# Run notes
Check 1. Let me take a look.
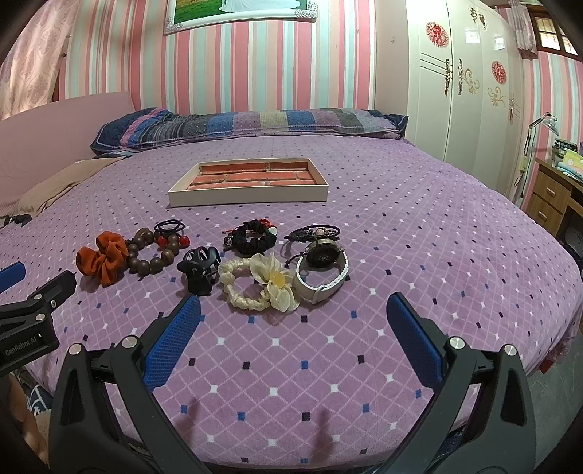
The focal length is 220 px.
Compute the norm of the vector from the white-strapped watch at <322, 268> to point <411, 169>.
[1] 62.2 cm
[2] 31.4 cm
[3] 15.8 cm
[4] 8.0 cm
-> 1
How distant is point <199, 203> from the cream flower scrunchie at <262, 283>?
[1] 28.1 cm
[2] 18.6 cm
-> 1
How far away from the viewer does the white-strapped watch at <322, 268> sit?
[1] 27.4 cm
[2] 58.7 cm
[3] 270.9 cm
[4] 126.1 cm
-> 1
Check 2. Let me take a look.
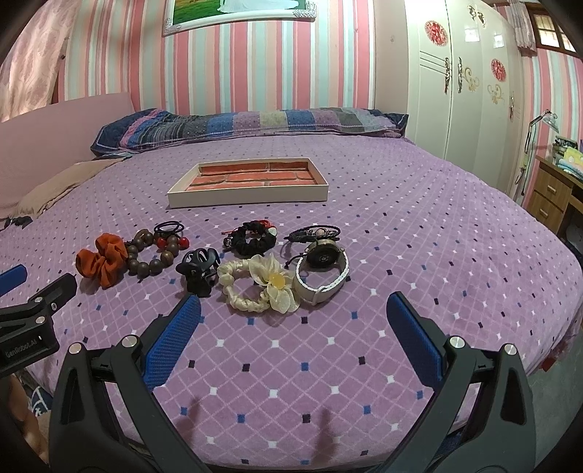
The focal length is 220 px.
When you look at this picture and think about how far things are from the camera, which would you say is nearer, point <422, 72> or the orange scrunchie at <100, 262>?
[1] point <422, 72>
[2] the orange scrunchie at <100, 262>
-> 2
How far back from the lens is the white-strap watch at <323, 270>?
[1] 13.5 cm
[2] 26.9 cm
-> 2
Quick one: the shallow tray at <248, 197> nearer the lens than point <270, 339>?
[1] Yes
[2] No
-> 2
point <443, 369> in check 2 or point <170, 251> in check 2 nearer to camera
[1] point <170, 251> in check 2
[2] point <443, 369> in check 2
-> 2
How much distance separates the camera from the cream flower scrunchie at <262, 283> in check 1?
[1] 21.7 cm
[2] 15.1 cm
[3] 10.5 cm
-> 1
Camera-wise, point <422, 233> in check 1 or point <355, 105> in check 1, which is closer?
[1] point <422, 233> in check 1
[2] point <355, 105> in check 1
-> 1
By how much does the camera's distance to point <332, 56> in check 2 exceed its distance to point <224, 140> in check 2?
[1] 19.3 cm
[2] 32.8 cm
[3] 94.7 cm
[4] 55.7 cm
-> 2
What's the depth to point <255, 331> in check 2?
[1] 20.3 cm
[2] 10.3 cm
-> 1
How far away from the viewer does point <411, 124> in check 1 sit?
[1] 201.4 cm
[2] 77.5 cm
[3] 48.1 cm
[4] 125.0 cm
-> 4
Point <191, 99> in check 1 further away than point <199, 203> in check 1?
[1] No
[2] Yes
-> 2
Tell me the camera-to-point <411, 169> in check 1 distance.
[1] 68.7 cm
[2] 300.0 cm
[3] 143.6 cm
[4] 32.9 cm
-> 1
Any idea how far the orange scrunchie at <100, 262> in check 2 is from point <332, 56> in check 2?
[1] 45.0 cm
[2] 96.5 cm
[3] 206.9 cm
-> 3
